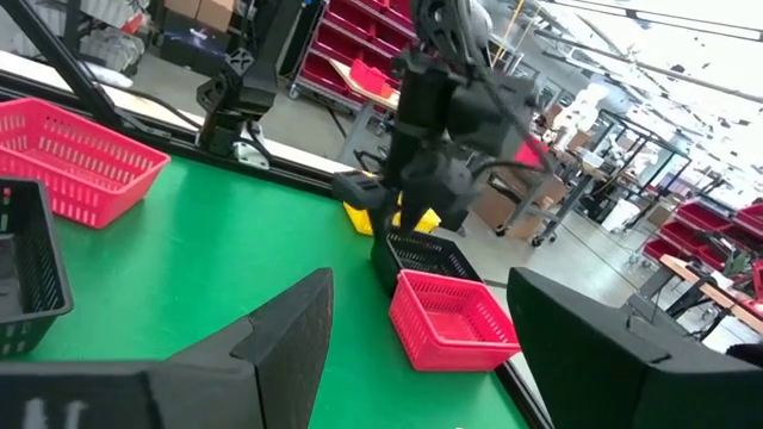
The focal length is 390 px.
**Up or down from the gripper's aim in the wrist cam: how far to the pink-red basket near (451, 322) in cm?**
down: 26.3

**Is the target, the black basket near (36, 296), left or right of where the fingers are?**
left

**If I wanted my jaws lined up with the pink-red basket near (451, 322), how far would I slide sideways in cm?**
right: 8.1

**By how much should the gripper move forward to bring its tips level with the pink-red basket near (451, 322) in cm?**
34.5

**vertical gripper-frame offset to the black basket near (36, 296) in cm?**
down: 9.3

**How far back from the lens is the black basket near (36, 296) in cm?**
27.3

